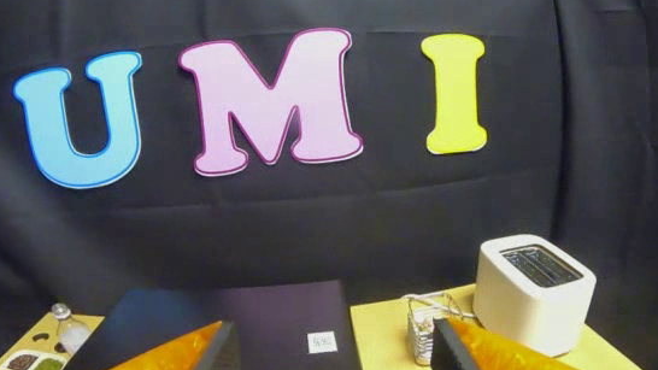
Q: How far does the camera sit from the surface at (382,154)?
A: 85.1cm
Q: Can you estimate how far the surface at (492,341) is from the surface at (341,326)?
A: 31.3cm
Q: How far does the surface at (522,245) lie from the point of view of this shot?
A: 59.4cm
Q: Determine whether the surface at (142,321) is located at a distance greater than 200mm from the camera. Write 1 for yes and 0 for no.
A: 1
